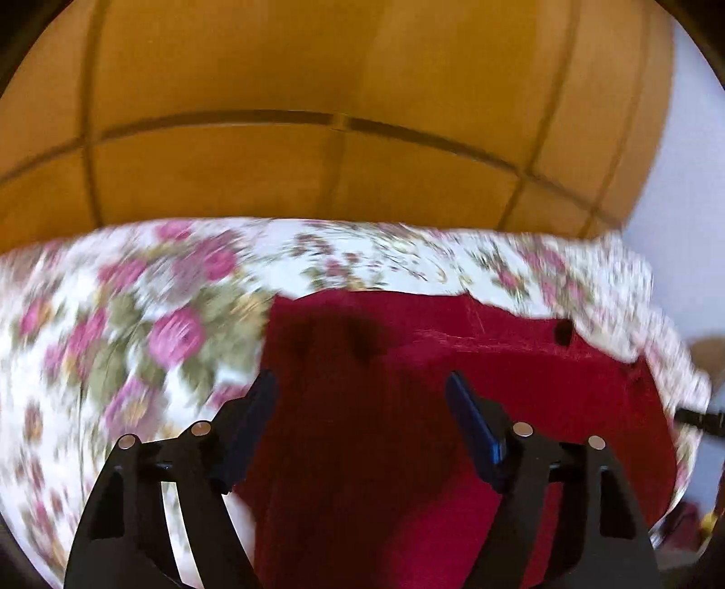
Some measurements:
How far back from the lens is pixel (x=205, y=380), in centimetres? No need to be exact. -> It's about 18 centimetres away.
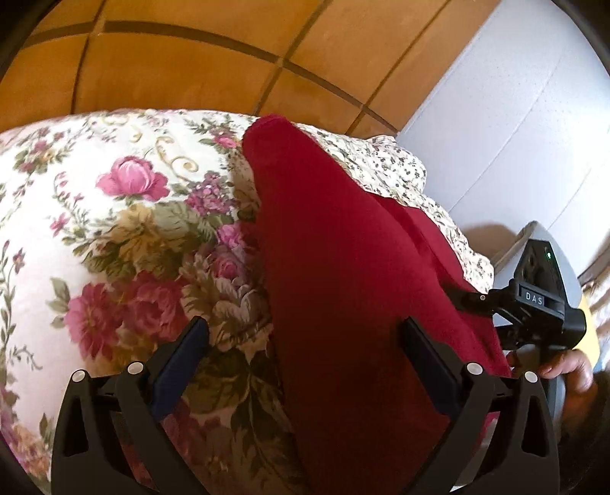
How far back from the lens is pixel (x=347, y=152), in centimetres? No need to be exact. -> It's about 57 centimetres away.
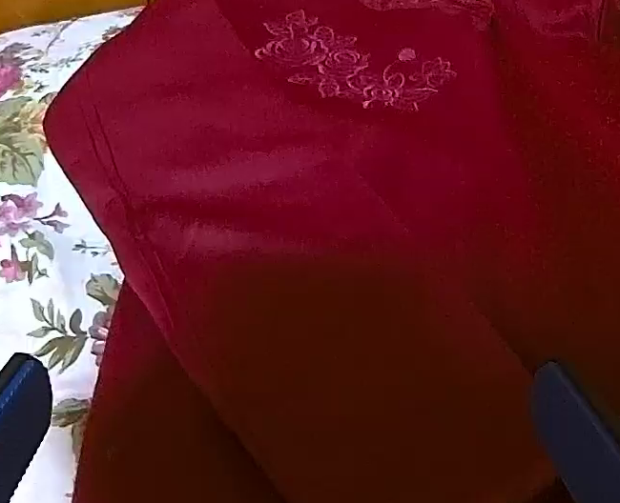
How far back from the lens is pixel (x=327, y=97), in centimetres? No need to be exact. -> It's about 36 centimetres away.
